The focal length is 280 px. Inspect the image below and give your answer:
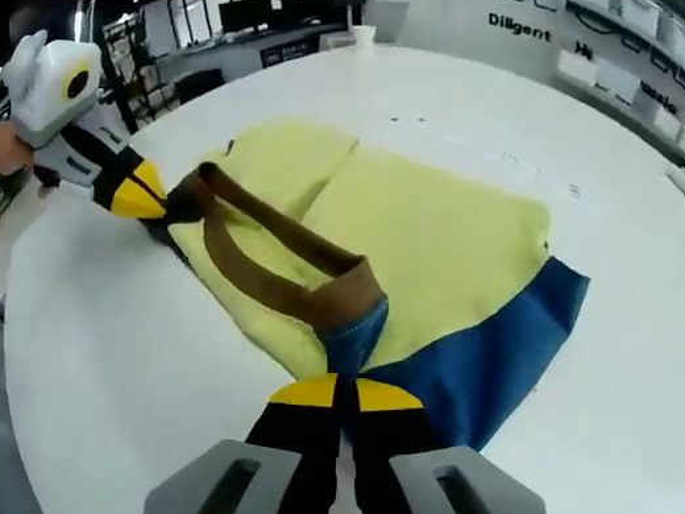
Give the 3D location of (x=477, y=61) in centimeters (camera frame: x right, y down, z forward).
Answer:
(112.4, -161.1, 168.4)

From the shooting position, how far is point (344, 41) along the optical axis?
5.569 ft

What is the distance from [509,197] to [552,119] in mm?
352

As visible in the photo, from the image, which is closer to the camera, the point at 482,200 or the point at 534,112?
the point at 482,200

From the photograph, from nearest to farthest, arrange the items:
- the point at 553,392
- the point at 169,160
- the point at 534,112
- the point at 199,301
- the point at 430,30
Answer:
the point at 553,392 → the point at 199,301 → the point at 169,160 → the point at 534,112 → the point at 430,30

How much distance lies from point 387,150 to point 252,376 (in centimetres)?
23.4

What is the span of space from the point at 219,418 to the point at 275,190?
0.16m

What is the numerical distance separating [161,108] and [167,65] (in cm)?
72.7

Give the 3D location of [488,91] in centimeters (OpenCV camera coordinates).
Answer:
(27.6, -31.0, 40.6)

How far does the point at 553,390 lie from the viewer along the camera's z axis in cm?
11.2

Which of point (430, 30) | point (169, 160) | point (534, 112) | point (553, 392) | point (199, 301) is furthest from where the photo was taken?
point (430, 30)

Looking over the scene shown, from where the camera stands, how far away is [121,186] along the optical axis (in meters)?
0.16

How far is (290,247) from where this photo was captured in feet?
0.55

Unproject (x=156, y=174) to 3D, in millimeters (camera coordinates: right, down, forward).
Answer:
(-156, -68, 187)

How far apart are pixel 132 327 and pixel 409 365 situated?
0.18 metres

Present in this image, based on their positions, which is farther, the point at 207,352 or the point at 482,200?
the point at 482,200

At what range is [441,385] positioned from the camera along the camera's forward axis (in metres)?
0.11

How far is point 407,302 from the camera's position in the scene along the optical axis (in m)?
0.15

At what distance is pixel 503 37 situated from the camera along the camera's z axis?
1393 millimetres

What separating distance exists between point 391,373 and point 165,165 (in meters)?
0.35

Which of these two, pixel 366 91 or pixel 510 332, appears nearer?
pixel 510 332

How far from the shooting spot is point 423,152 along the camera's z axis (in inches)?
10.23

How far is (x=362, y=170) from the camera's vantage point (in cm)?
20.4
